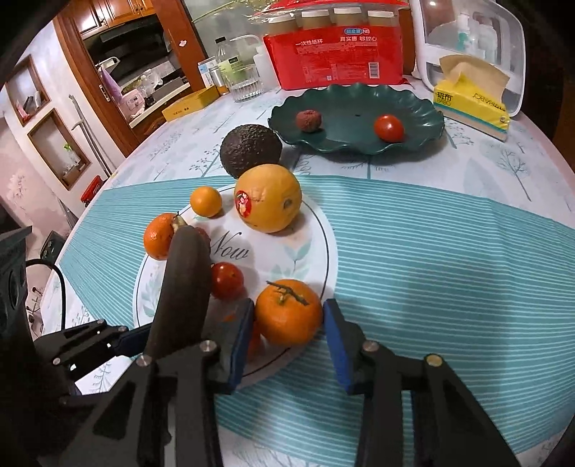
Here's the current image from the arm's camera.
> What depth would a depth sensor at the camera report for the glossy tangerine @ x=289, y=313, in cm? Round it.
11cm
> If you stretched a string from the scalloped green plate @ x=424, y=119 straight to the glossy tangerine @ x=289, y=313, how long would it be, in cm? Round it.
29cm
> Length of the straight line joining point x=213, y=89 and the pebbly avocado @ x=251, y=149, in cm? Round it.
57cm
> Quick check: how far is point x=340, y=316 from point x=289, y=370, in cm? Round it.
5cm
